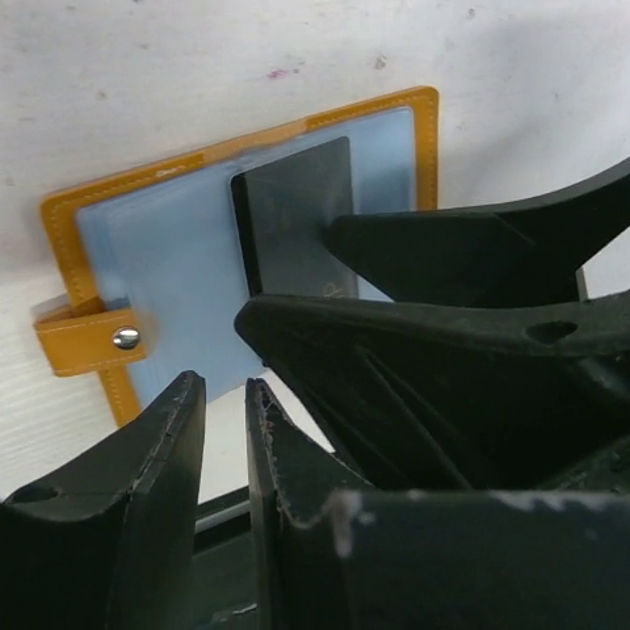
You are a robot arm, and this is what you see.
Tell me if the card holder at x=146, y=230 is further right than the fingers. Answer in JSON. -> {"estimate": false}
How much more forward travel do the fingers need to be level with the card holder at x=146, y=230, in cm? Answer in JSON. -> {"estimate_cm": 7.3}
